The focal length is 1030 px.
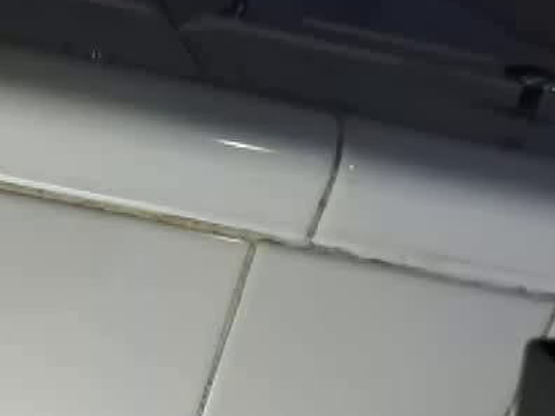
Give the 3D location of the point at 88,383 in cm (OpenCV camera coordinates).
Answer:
(-6.5, 6.2, 35.5)

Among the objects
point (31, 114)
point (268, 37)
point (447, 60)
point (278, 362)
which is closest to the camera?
point (31, 114)

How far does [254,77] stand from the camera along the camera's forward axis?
0.397m

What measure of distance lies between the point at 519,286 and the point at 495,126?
7.7 centimetres

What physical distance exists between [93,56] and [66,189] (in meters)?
0.047

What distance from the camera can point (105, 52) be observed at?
1.192 ft

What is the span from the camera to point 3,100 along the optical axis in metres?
0.313

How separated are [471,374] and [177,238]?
0.396ft

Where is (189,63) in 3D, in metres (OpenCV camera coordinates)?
(-0.033, -0.054, 0.389)

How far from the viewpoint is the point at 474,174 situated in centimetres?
36.1

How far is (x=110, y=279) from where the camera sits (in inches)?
13.51

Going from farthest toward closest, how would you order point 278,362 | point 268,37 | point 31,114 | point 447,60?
point 447,60
point 268,37
point 278,362
point 31,114

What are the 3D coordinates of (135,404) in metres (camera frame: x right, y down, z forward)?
(-0.050, 0.070, 0.362)

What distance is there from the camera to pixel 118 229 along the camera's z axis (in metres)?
0.337

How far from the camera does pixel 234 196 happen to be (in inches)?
13.37

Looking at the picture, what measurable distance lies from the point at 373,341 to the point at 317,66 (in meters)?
0.130

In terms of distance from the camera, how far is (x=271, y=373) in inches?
14.59

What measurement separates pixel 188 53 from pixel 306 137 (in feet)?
0.286

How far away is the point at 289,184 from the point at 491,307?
0.089 m

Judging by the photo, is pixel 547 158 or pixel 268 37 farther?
pixel 268 37

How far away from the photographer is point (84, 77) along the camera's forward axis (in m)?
0.327

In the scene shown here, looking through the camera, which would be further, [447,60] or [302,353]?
[447,60]

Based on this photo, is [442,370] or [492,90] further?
[492,90]
